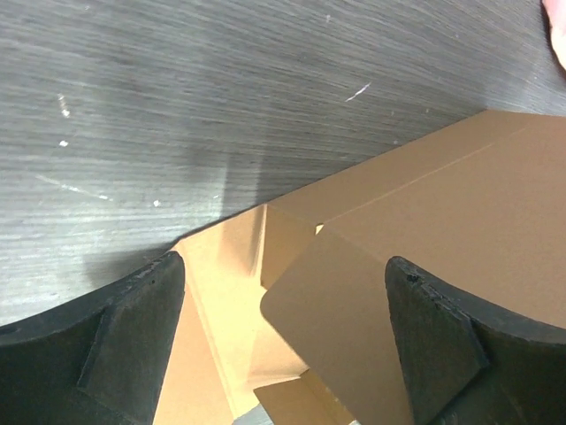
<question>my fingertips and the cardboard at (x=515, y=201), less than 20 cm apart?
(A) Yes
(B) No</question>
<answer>(A)</answer>
